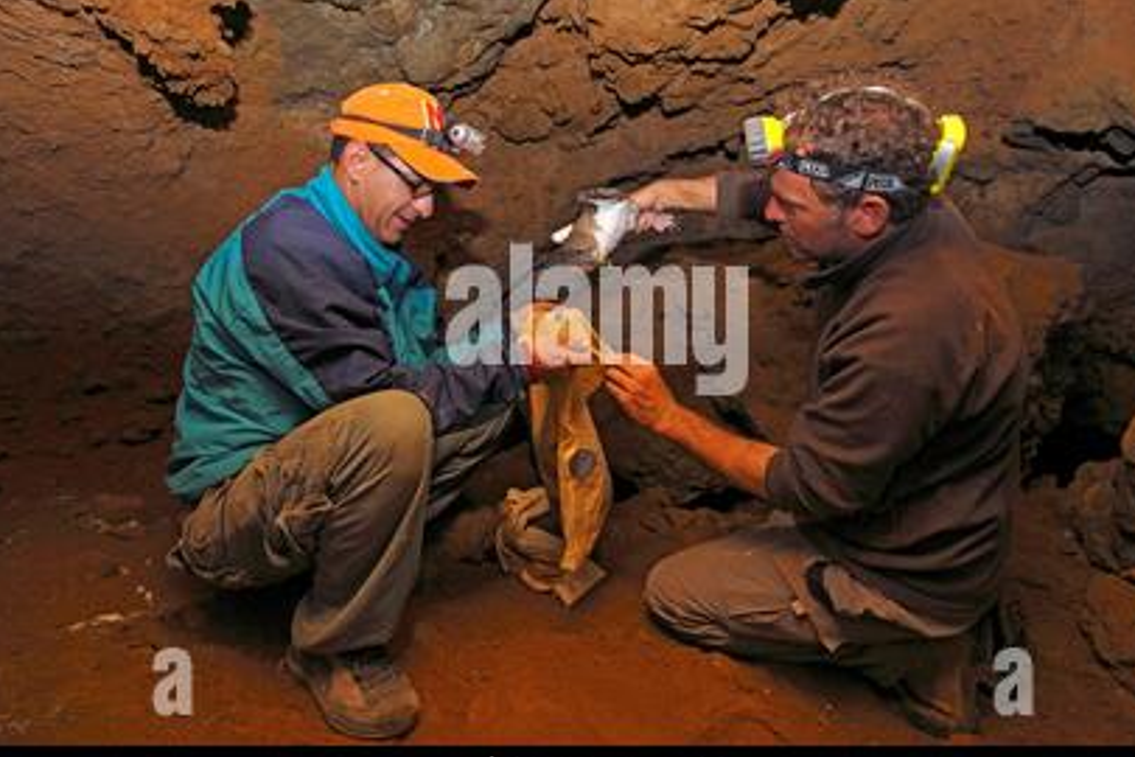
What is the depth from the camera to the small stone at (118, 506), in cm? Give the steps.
Edge pixels: (91, 505), (144, 507)
True span across the view: about 20.1 cm
Span in the image = sqrt((144 - 91)^2 + (507 - 505)^2) = 53 px
Focal length: about 1010 px
Distance = focal length * true span / span in the image = 1010 * 20.1 / 53 = 383.0 cm
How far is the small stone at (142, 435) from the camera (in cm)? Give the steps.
Edge pixels: (119, 439), (165, 431)
True span across the view: about 18.7 cm
Span in the image = sqrt((165 - 119)^2 + (439 - 431)^2) = 47 px
Distance = focal length * true span / span in the image = 1010 * 18.7 / 47 = 401.9 cm
